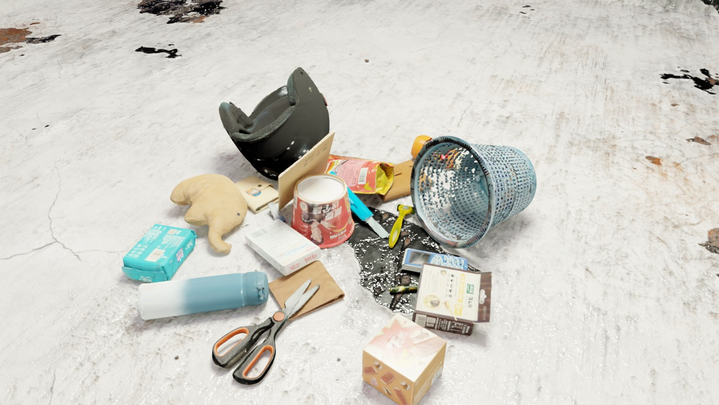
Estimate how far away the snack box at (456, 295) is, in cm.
90.7
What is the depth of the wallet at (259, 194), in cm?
119.3
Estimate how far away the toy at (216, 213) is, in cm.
110.2
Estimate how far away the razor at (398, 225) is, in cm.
109.9
